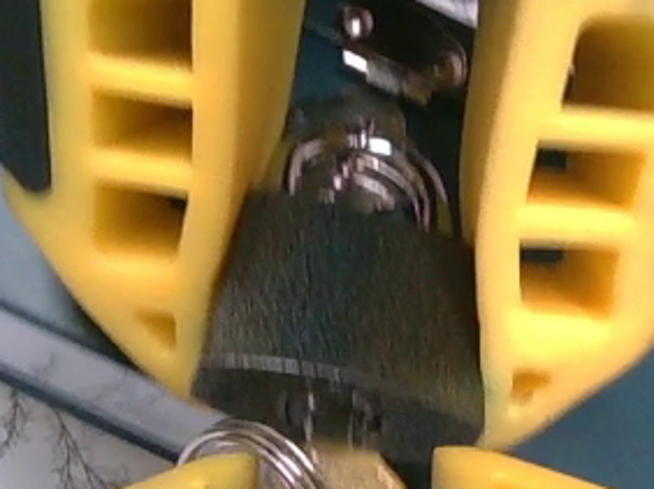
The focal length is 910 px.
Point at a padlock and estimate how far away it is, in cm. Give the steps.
Location: (346, 311)
Edge pixels: (221, 282), (482, 387)
Apparent span = √((482 - 221)² + (387 - 282)²) = 281 px
Actual span ≈ 3.2 cm
Distance from the camera = focal length × actual span / apparent span = 910 × 3.2 / 281 = 10.4 cm
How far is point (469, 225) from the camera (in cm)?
10.4
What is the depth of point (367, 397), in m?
0.098
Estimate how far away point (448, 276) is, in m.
0.108
